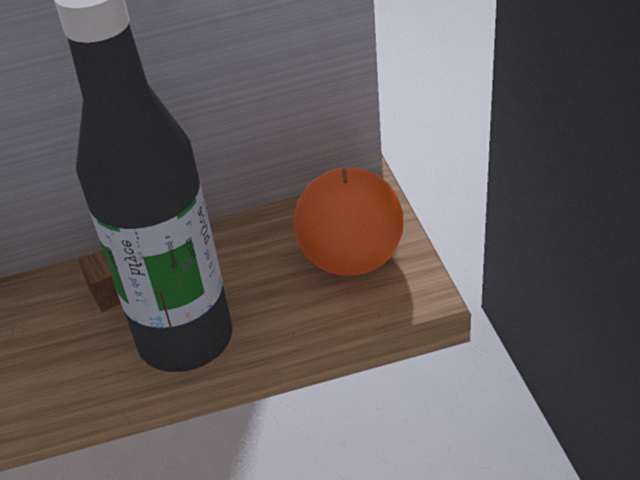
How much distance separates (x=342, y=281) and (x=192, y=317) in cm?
11.2

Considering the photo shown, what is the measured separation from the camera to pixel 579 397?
1.231m

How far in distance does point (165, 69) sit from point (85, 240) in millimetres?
138

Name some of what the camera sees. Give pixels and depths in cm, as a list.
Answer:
- bottle [144, 196]: 45.0 cm

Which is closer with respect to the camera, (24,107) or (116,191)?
(116,191)

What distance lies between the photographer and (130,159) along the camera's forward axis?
17.35 inches

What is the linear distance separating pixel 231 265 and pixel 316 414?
86.8cm

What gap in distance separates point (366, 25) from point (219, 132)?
11.7 cm

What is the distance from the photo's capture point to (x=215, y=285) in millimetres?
520

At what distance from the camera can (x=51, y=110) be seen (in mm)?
547

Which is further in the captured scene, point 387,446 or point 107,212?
point 387,446

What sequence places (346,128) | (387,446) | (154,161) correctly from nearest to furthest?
(154,161) < (346,128) < (387,446)

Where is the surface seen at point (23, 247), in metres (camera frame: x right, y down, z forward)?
(-0.196, 0.005, 0.604)

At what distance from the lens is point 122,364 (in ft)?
1.800

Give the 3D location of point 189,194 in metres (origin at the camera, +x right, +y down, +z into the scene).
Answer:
(-0.067, -0.023, 0.470)

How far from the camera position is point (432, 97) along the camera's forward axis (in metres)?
2.037

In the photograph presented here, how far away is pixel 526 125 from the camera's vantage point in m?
1.178

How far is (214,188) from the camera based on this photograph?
0.623 metres
